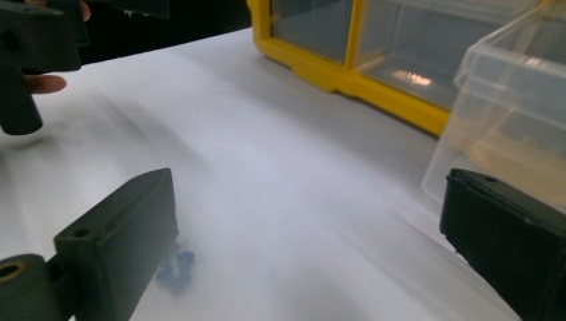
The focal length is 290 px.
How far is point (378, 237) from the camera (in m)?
0.163
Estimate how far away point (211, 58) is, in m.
0.351
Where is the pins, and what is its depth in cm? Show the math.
Pixel: (175, 264)
Endpoints: (167, 286), (189, 250)
Size in pixels = sqrt((189 - 167)^2 + (286 - 250)^2) = 42 px
Physical size: about 2.0 cm
Depth = focal length * physical size / size in pixels = 290 * 2.0 / 42 = 13.8 cm
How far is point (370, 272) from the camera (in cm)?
14.7
